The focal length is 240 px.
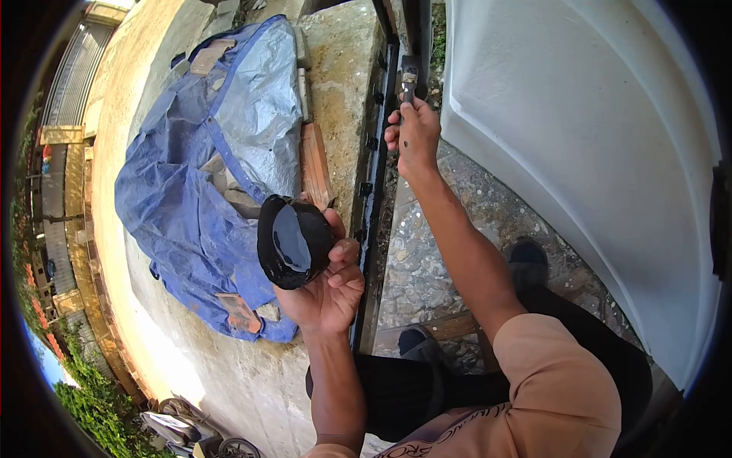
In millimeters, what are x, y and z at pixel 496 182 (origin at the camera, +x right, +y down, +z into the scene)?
(311, -93, 511)

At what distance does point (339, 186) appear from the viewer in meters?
0.66

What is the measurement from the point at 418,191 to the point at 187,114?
88.5cm

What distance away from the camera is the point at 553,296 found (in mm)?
331

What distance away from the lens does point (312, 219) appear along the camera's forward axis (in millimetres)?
207

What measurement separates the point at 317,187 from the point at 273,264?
0.44 meters

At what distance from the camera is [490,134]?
32.6 cm

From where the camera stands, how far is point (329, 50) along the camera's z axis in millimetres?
633

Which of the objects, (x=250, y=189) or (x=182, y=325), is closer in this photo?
(x=250, y=189)

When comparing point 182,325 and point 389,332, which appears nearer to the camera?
point 389,332

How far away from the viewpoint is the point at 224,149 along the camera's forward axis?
60.8 centimetres

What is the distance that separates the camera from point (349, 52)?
24.09 inches

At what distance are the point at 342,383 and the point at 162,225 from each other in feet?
2.77

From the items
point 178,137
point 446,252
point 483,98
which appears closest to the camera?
point 483,98

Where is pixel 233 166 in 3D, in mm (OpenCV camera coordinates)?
(-395, -158, 585)

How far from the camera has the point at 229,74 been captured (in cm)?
60.0

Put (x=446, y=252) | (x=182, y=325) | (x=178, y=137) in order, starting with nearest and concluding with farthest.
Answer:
(x=446, y=252) → (x=178, y=137) → (x=182, y=325)

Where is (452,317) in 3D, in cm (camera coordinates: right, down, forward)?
(22.5, 26.4, 57.5)

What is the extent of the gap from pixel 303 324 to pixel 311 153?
1.720ft

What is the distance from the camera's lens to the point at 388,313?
0.65 meters

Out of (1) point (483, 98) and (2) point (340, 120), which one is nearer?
(1) point (483, 98)

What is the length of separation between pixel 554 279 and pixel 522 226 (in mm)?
177

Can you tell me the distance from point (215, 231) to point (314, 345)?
545mm
